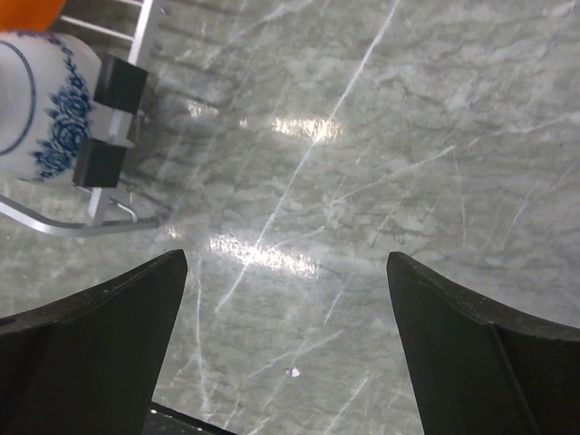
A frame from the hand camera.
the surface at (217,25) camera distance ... 279 millimeters
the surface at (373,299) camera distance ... 262 millimeters
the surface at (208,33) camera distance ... 282 millimeters
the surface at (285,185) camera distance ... 274 millimeters
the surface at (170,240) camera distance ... 308 millimeters
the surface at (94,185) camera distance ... 231 millimeters
